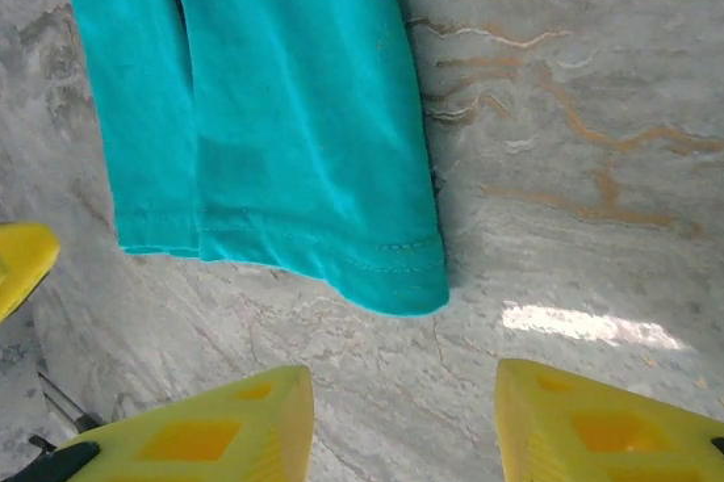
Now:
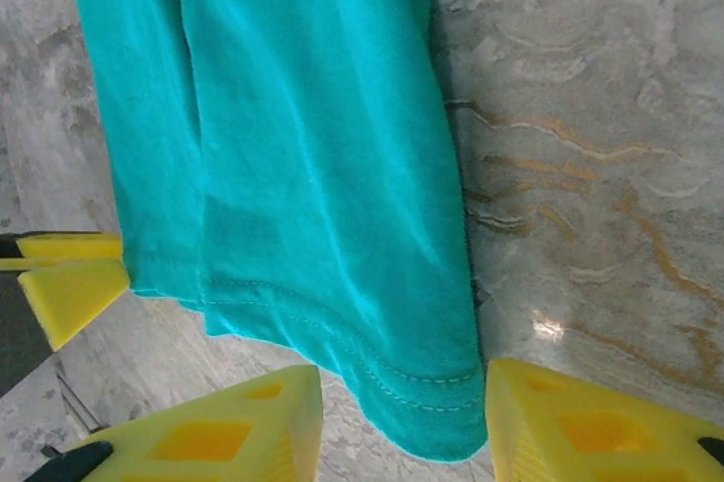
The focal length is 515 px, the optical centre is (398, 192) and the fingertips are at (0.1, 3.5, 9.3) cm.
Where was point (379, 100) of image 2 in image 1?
[349, 18]
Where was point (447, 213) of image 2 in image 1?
[407, 102]
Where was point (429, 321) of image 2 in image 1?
[395, 197]
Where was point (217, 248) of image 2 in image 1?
[210, 181]
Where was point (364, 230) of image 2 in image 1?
[340, 136]
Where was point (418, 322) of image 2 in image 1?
[387, 200]
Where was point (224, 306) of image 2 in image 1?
[217, 232]
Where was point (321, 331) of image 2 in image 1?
[305, 243]
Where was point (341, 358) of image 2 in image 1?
[324, 258]
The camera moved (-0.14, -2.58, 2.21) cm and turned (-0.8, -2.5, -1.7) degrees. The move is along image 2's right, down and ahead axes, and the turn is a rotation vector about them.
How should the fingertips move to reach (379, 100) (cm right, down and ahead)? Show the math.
Match in image 1: (349, 18)
Lens distortion: small
Corrected for the turn = (349, 18) rotated by (0.8, 2.5, 1.7) degrees = (377, 9)
Disparity in y = 9 − 100 = -91 px
Pixels from centre = 9 − 192 = -183 px
Depth = (focal length × move down − pixels from centre × move ahead) / disparity = (515 × (-2.58) − (-183) × 2.21) / (-91) = (-1328.7 − (-404.43)) / (-91) = -924.27 / (-91) = 10.2 cm
Right of the camera = (x − centre x) × depth / focal length = (379 − 398) × 10.2 / 515 = -0.4 cm
Down from the camera = (y − centre y) × depth / focal length = (100 − 192) × 10.2 / 515 = -1.8 cm
Offset = (right, down, depth) − fingertips = (-0.4, -1.8, 10.2) − (0.1, 3.5, 9.3) = (-0.5, -5.3, 0.9) cm
Between the fingers? no
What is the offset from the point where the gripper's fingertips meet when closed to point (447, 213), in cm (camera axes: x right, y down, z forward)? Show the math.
Match in image 1: (407, 102)
Lens distortion: small
Corrected for the turn = (407, 102) rotated by (0.8, 2.5, 1.7) degrees = (432, 95)
Disparity in y = 95 − 213 = -118 px
Pixels from centre = 95 − 192 = -97 px
Depth = (focal length × move down − pixels from centre × move ahead) / disparity = (515 × (-2.58) − (-97) × 2.21) / (-118) = (-1328.7 − (-214.37)) / (-118) = -1114.33 / (-118) = 9.4 cm
Right of the camera = (x − centre x) × depth / focal length = (447 − 398) × 9.4 / 515 = 0.9 cm
Down from the camera = (y − centre y) × depth / focal length = (213 − 192) × 9.4 / 515 = 0.4 cm
Offset = (right, down, depth) − fingertips = (0.9, 0.4, 9.4) − (0.1, 3.5, 9.3) = (0.8, -3.1, 0.1) cm
Between the fingers? no
